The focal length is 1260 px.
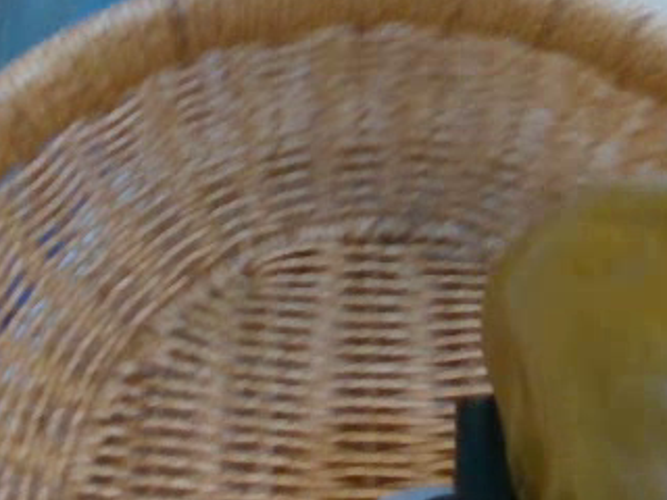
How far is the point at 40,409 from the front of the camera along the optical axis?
34.8 centimetres

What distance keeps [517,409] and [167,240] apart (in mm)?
219

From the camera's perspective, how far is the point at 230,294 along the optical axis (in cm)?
36.5

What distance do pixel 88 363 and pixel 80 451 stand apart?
0.02m

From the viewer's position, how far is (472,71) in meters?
0.35

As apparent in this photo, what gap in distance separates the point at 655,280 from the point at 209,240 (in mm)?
228

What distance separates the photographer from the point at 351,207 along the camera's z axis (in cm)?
37.0

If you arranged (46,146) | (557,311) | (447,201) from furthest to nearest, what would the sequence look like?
(447,201) → (46,146) → (557,311)

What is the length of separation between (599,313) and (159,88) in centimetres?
21.0

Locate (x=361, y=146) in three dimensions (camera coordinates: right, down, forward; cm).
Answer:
(0.8, -3.0, 36.5)

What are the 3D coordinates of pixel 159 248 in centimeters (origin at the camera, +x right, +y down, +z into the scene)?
(-4.9, 0.0, 36.2)

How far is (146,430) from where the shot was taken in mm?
351

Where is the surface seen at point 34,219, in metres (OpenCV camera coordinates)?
(-0.078, -0.008, 0.339)

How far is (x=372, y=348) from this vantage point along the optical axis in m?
0.36

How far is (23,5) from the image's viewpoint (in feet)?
1.91

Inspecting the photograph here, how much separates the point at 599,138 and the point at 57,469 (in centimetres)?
17.2

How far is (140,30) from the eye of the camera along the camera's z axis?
1.065 feet

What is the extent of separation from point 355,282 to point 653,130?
9.5 centimetres

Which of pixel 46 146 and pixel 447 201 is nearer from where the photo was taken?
pixel 46 146

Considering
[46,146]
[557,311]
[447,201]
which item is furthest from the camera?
[447,201]

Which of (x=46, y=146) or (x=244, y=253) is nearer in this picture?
(x=46, y=146)

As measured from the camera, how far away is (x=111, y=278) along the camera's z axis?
14.05 inches
